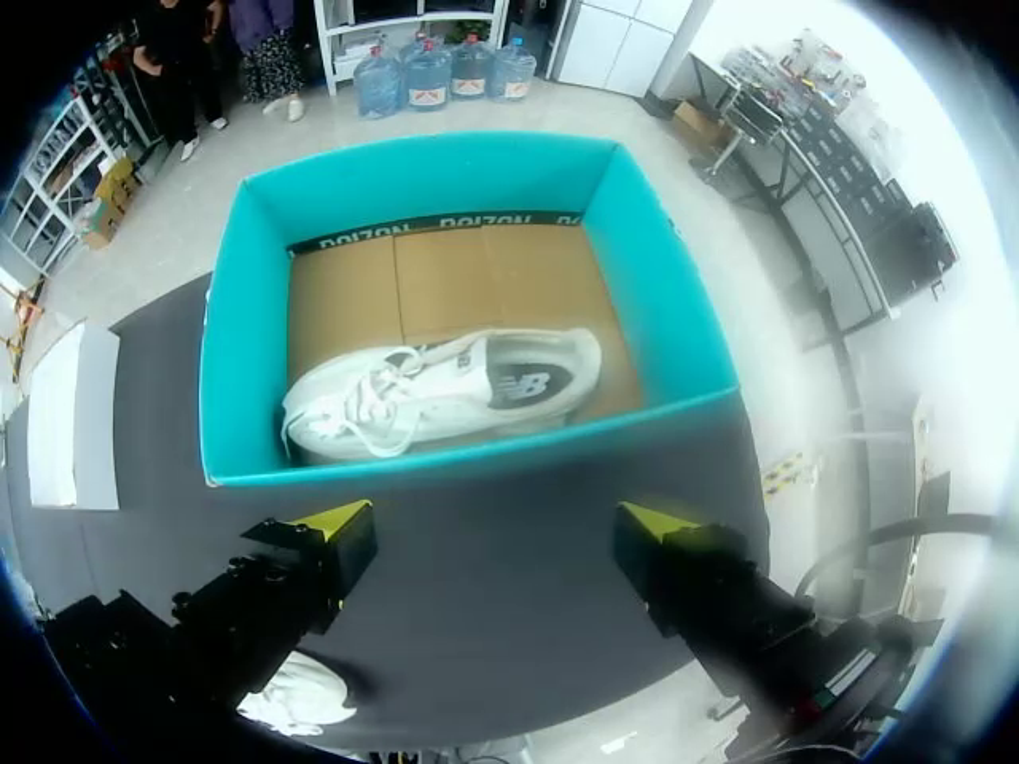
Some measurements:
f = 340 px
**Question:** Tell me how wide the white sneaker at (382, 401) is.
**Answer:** 7 centimeters

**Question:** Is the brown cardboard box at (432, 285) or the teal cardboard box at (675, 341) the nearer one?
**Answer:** the teal cardboard box

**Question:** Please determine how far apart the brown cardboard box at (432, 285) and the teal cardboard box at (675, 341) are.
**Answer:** 27 centimeters

